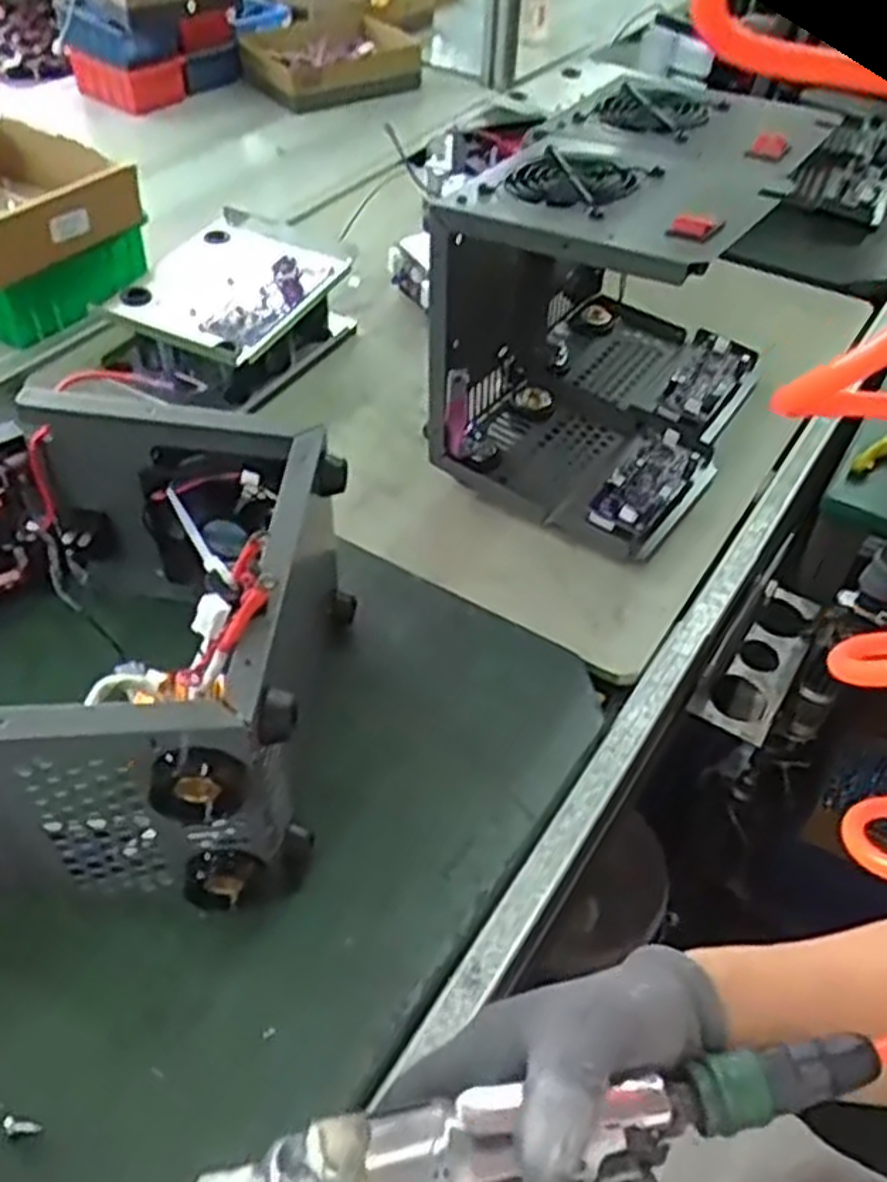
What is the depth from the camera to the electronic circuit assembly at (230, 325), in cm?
83.4
